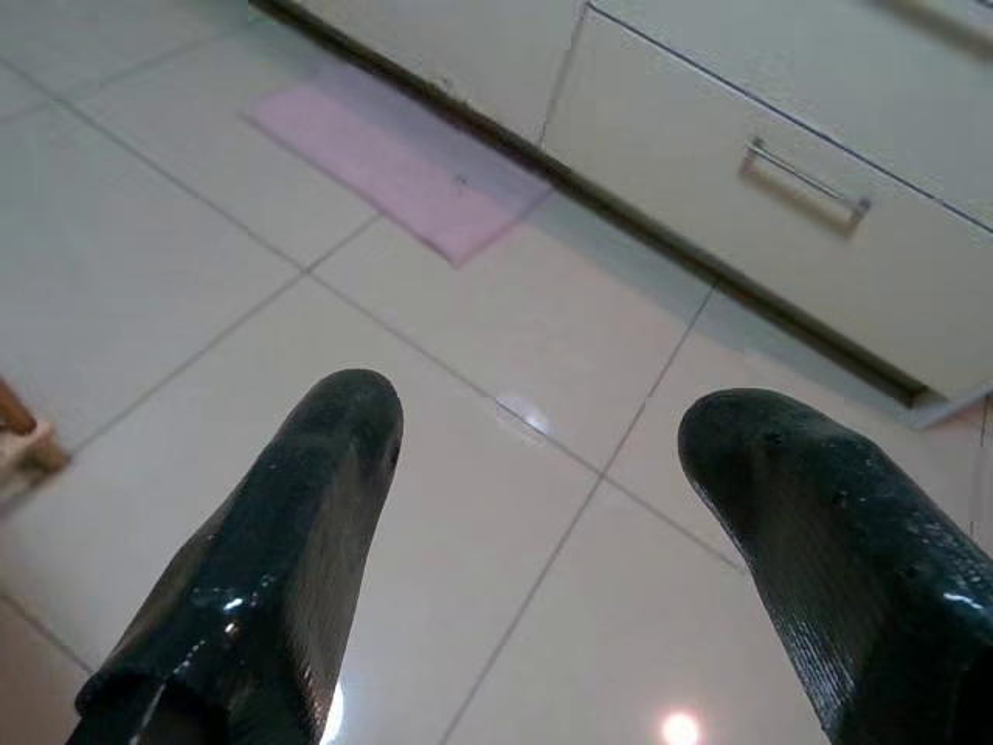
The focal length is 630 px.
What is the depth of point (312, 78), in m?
1.035
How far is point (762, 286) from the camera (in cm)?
98.2
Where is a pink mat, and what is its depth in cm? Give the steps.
Location: (394, 165)
Edges: (288, 89), (508, 229)
Size in the image = √((508 - 288)² + (229 - 89)²) = 261 px
Actual size ≈ 42.4 cm
Depth = focal length × actual size / size in the image = 630 × 42.4 / 261 = 102.3 cm
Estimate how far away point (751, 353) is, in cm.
95.9
